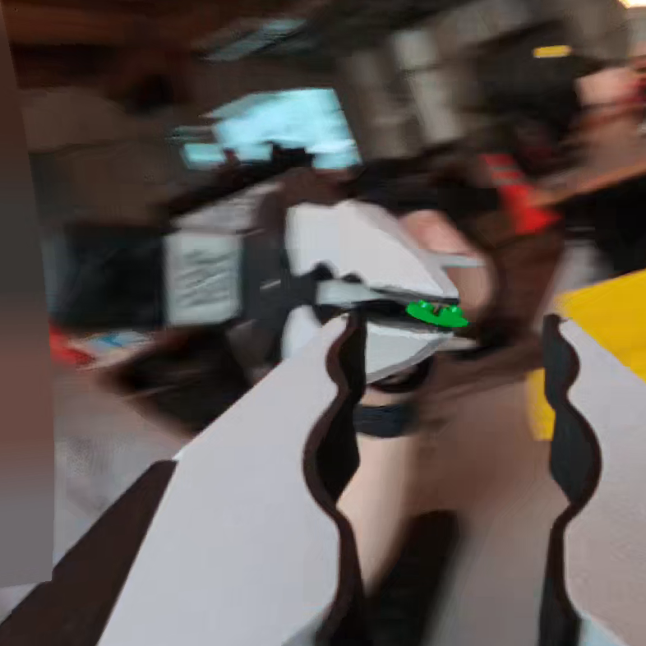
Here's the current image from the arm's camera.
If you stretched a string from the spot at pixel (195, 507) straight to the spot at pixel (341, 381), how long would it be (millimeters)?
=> 32 millimeters
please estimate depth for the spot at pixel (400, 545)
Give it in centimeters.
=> 55.5 centimeters
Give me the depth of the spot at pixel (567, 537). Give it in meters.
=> 0.075 meters
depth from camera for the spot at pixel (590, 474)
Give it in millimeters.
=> 84 millimeters
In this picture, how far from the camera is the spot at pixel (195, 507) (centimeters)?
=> 8.9 centimeters
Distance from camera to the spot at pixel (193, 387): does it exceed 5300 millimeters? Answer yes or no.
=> no
